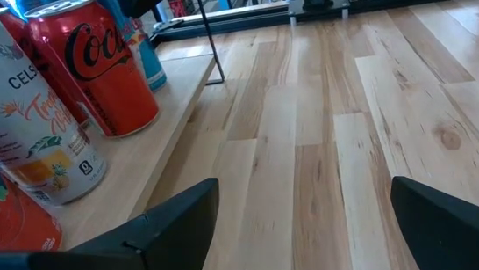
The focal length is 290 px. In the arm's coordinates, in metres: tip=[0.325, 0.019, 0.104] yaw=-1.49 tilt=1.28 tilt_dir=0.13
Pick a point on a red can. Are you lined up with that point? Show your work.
Red can: pixel (75, 36)
Going straight down, the gripper lands: below the image
Offset right in the image ≈ -0.170 m
Offset up in the image ≈ 0.153 m
Image right, in the arm's axes = (cos(yaw), sin(yaw)) = (cos(-1.49), sin(-1.49)) = (0.081, -0.997)
Image up, in the arm's axes = (-sin(yaw), cos(yaw)) = (0.997, 0.081)
Move = offset right × image right + offset up × image up = -0.170 × (0.081, -0.997) + 0.153 × (0.997, 0.081) = (0.139, 0.182) m
Target = tip + move = (0.325, 0.019) + (0.139, 0.182) = (0.464, 0.201) m
Length of the move = √(0.139² + 0.182²) = 0.229 m
Lined up (within 0.02 m)? 0.229 ≥ 0.02, so no
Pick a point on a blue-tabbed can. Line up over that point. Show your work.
Blue-tabbed can: pixel (132, 29)
Going straight down, the gripper lands: below the image
Offset right in the image ≈ -0.180 m
Offset up in the image ≈ 0.257 m
Image right, in the arm's axes = (cos(yaw), sin(yaw)) = (cos(-1.49), sin(-1.49)) = (0.081, -0.997)
Image up, in the arm's axes = (-sin(yaw), cos(yaw)) = (0.997, 0.081)
Move = offset right × image right + offset up × image up = -0.180 × (0.081, -0.997) + 0.257 × (0.997, 0.081) = (0.242, 0.200) m
Target = tip + move = (0.325, 0.019) + (0.242, 0.200) = (0.567, 0.219) m
Length of the move = √(0.242² + 0.200²) = 0.314 m
Lined up to begin with (within 0.02 m)? 0.314 ≥ 0.02, so no
